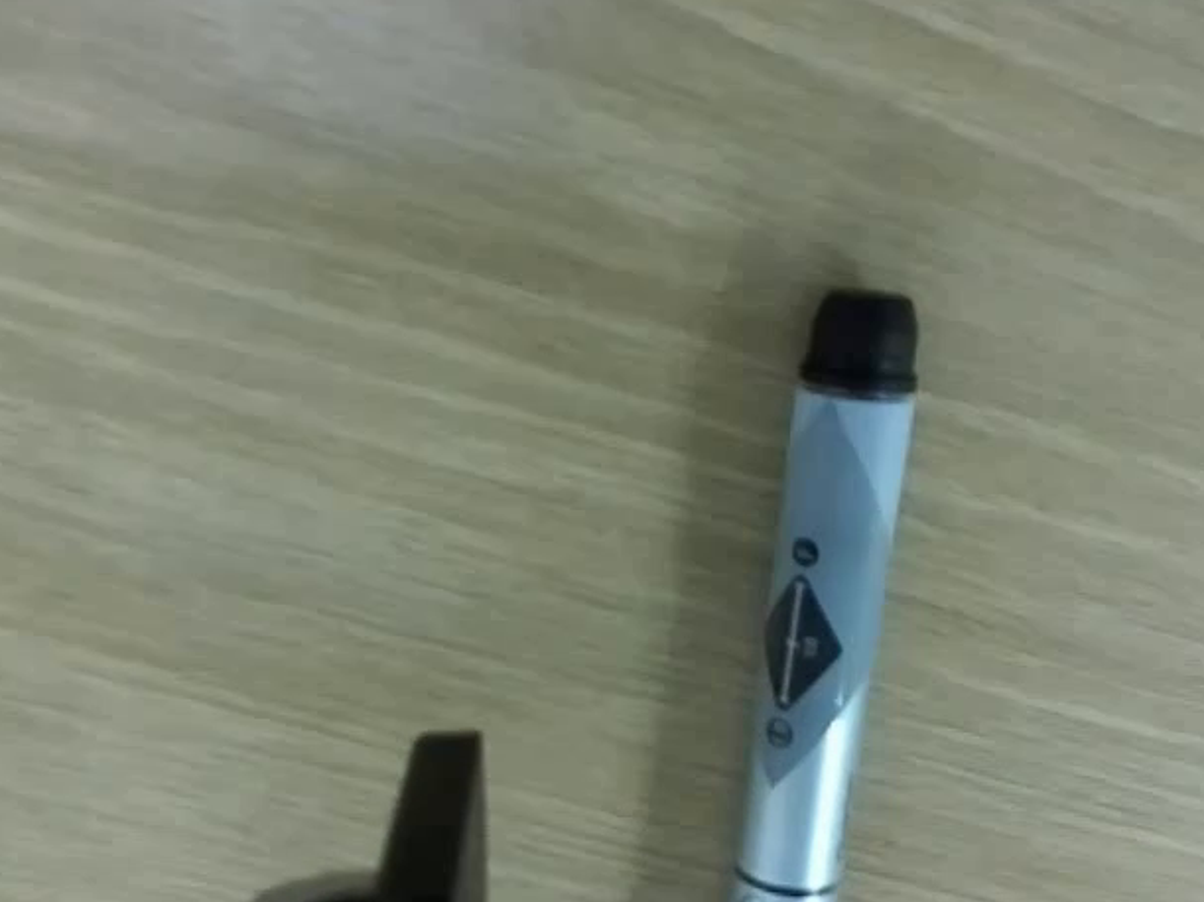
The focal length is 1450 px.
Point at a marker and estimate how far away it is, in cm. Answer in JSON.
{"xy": [862, 361], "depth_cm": 18.6}
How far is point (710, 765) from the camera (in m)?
0.219
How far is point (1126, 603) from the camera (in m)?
0.214
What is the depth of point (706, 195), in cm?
19.2
